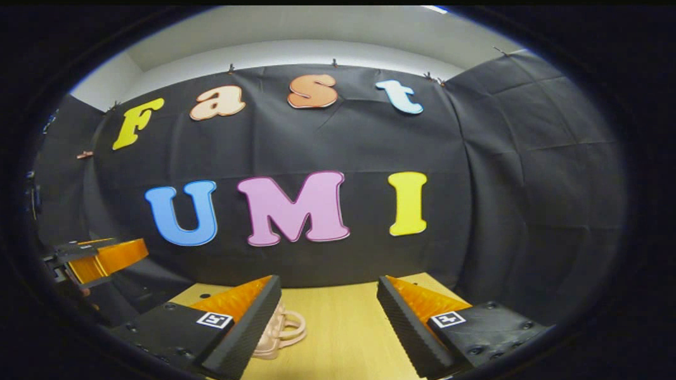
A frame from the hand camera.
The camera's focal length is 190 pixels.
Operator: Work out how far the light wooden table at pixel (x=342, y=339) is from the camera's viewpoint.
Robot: 39.5 cm
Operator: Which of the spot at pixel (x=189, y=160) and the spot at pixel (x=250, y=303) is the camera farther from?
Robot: the spot at pixel (x=189, y=160)
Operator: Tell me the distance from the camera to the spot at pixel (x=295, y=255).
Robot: 65.1 cm
